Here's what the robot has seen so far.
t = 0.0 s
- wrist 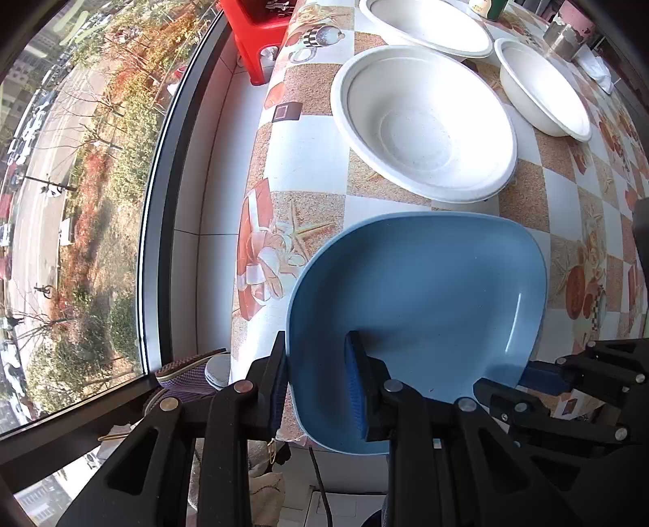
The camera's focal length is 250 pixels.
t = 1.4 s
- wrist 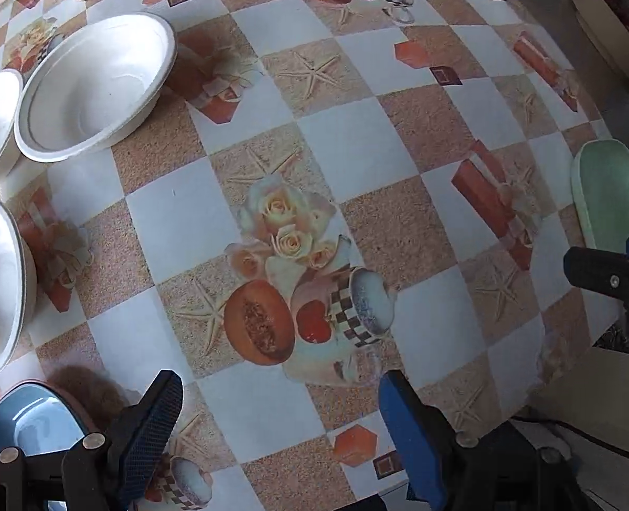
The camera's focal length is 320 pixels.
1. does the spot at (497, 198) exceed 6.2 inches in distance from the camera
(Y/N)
Y.
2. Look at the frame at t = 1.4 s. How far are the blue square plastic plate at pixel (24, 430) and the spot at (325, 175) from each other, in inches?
11.9
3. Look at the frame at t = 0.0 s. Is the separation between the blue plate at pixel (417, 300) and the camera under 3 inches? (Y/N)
N.
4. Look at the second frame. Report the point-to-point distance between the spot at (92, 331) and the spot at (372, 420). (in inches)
7.8
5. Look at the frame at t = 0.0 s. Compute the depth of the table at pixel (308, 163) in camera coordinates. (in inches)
6.1
